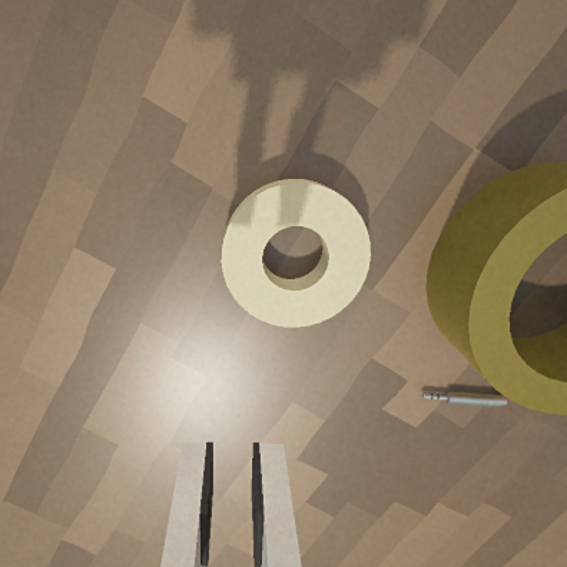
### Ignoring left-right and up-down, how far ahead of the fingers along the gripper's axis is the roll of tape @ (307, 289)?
96 mm

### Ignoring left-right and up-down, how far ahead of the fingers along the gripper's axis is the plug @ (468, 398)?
106 mm

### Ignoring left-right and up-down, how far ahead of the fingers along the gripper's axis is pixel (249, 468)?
114 mm

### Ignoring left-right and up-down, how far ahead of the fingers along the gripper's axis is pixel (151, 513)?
115 mm

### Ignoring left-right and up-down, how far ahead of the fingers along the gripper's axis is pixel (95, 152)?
118 mm

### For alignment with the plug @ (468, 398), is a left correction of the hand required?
no

